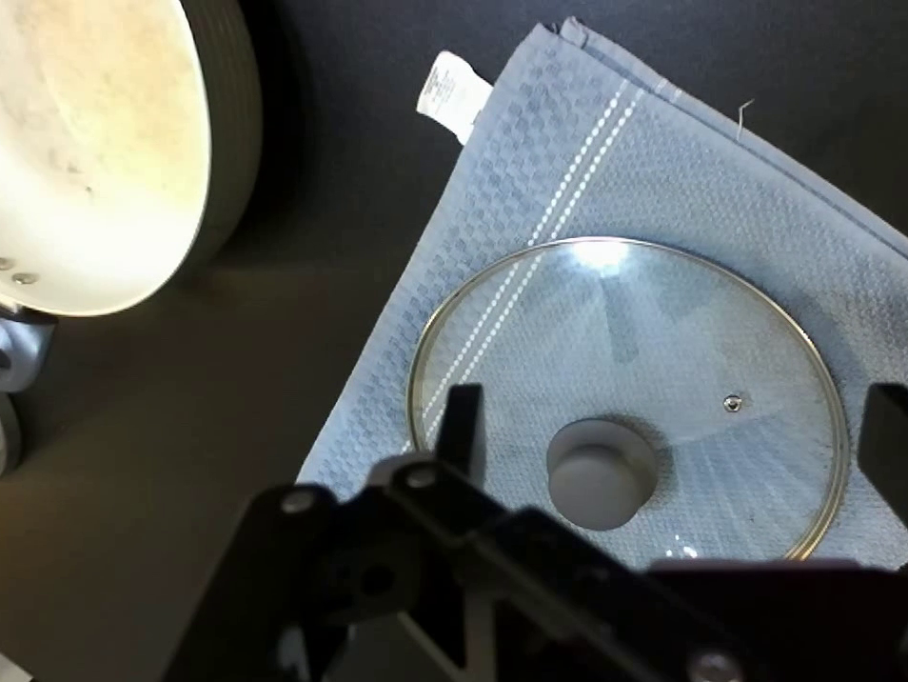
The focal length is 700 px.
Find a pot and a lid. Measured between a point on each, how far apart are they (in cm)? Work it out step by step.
Pot: at (99, 96), depth ≈ 42.6 cm
Lid: at (666, 420), depth ≈ 41.2 cm
Gap across the image ≈ 39.5 cm
Depth gap = 42.6 − 41.2 = 1.4 cm
Distance = √(gap across the image² + depth gap²) = √(39.5² + 1.4²) = 39.5 cm
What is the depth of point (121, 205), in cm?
45.5
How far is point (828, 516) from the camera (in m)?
0.405
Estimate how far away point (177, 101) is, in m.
0.413
